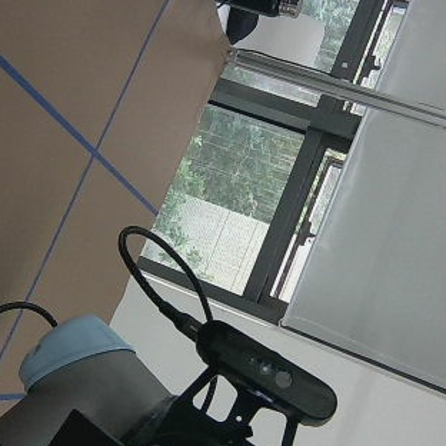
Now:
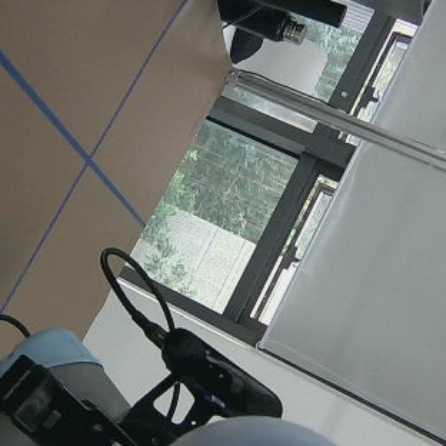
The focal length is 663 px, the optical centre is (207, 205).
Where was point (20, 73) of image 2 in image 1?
[17, 71]
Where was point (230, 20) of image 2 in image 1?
[224, 0]
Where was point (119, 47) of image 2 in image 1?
[114, 36]
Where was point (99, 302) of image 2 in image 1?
[120, 289]
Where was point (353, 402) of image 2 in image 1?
[381, 372]
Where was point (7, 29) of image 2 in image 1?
[0, 27]
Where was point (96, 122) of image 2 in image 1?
[98, 114]
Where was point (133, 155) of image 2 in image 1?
[139, 144]
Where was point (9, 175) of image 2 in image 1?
[16, 174]
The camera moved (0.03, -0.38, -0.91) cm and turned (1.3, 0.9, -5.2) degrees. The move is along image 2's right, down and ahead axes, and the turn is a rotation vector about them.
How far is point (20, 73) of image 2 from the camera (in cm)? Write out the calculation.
In image 1: (17, 71)
Lens distortion: small
With the camera's turn undone = (17, 71) rotated by (-1.3, -0.9, 5.2) degrees = (19, 69)
Disparity in y = 69 − 73 = -4 px, too small to triangulate
Depth ≈ 77.3 cm
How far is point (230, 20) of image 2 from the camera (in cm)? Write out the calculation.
In image 1: (224, 0)
Lens distortion: small
With the camera's turn undone = (224, 0) rotated by (-1.3, -0.9, 5.2) degrees = (231, 18)
Disparity in y = 18 − 20 = -2 px, too small to triangulate
Depth ≈ 135.6 cm
